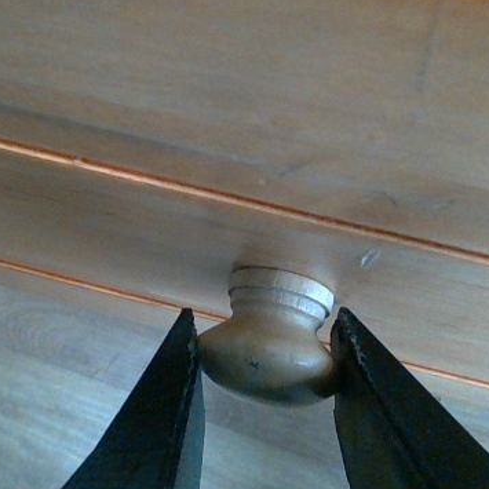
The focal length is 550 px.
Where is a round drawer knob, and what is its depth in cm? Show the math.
Location: (270, 336)
Opposite edges: (272, 267), (272, 404)
Size in the image = 404 - 267 = 137 px
Real size ≈ 2.1 cm
Distance = focal length * real size / size in the image = 550 * 2.1 / 137 = 8.4 cm
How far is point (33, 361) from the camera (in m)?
0.41
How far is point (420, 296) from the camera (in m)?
0.09
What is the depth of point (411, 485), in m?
0.07
